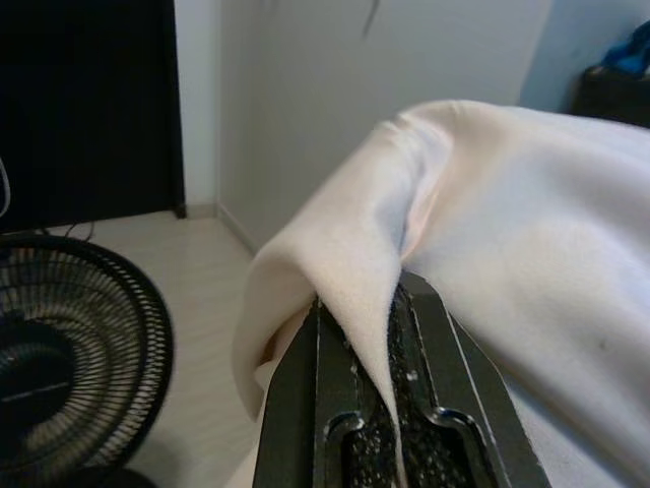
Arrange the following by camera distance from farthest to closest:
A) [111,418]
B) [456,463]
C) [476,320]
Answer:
[111,418] > [476,320] > [456,463]

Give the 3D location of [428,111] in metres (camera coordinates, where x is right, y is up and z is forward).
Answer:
(0.030, 0.040, 0.123)

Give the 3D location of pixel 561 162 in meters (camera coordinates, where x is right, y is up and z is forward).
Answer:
(0.055, 0.019, 0.097)

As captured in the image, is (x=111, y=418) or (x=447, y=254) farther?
(x=111, y=418)

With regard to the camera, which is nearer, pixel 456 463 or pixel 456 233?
pixel 456 463

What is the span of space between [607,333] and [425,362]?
3.2cm

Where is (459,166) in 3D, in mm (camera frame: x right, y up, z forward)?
(36, 21, 113)

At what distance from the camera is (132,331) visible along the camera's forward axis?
53.2 cm

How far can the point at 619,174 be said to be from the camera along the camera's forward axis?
0.089m

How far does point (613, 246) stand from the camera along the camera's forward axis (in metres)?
0.079

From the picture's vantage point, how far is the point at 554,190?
9.4 centimetres

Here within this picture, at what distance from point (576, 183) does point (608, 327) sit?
0.125 feet

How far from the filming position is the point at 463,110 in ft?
0.391

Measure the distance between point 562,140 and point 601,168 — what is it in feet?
0.042

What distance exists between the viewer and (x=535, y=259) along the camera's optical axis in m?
0.081

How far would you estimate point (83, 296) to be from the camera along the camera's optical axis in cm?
51.6

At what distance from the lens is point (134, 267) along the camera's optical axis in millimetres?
521

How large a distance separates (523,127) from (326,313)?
7.5 centimetres

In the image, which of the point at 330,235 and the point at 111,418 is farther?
the point at 111,418

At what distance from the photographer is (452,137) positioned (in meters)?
0.118

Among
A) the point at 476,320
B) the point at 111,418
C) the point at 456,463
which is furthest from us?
the point at 111,418

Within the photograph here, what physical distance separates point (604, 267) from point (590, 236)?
10 mm
